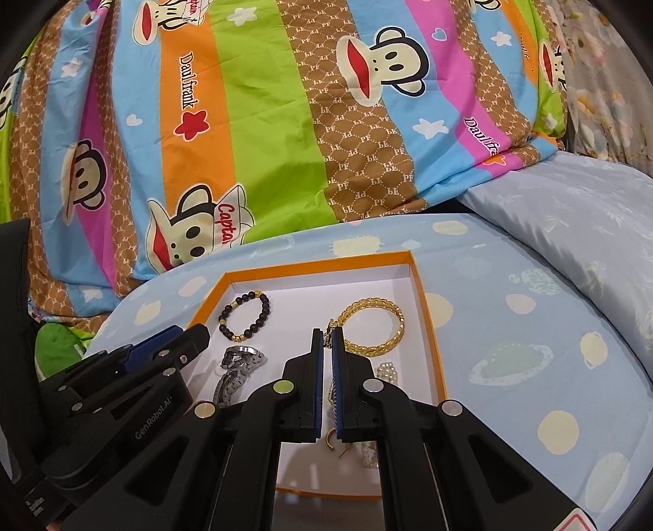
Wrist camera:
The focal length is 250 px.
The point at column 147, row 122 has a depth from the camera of 32.2 centimeters.
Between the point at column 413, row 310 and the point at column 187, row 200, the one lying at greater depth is the point at column 187, row 200.
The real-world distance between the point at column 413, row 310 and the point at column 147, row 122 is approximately 54.3 centimeters.
